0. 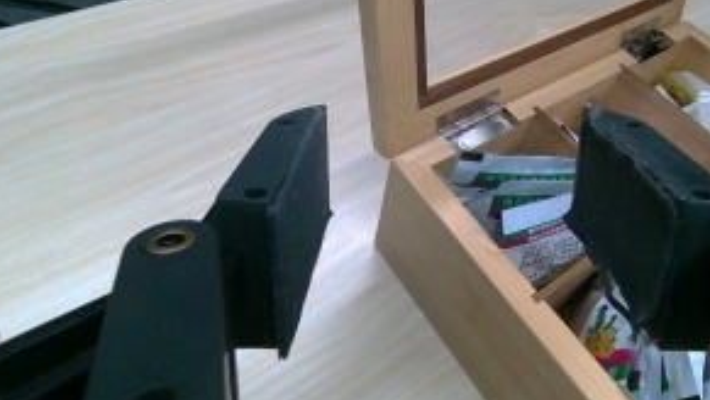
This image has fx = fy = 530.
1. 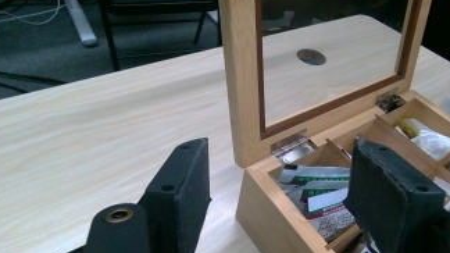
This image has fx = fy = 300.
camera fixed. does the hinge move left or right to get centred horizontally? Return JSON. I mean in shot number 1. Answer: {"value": "left"}
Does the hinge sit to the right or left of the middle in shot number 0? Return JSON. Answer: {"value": "right"}
